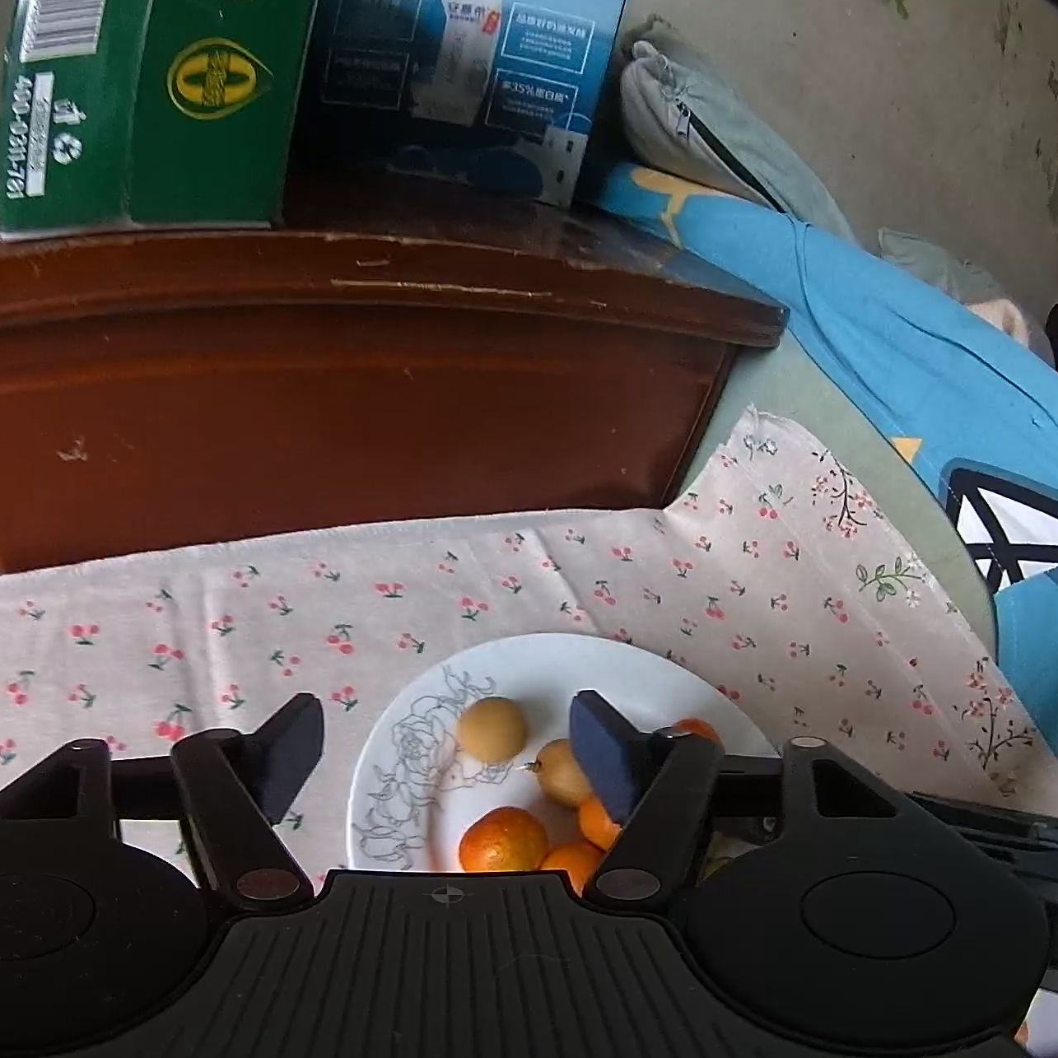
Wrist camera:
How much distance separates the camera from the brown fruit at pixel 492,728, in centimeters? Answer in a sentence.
The distance from the camera to the brown fruit at pixel 492,728 is 23.6 centimeters.
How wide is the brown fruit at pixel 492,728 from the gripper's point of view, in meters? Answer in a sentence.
The real-world width of the brown fruit at pixel 492,728 is close to 0.029 meters.
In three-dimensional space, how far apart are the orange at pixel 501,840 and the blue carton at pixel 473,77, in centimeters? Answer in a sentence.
The distance of the orange at pixel 501,840 from the blue carton at pixel 473,77 is about 49.9 centimeters.
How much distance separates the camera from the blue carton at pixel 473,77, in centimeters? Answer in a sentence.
The distance between the lens and the blue carton at pixel 473,77 is 36.9 centimeters.
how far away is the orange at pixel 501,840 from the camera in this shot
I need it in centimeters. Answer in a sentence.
The orange at pixel 501,840 appears at a camera distance of 19.3 centimeters.
